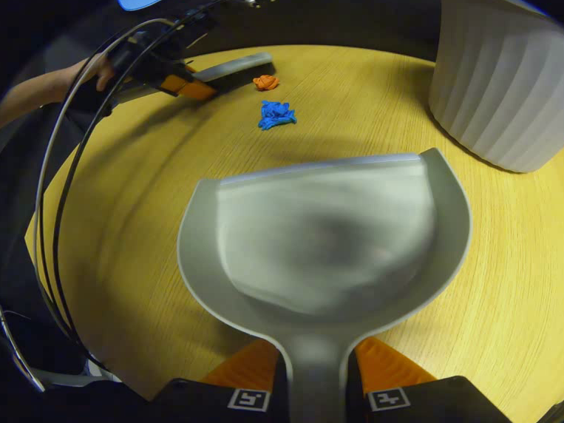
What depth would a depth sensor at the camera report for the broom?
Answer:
31.0 cm
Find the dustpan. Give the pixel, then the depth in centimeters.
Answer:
(322, 240), 16.5 cm
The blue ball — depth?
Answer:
25.7 cm
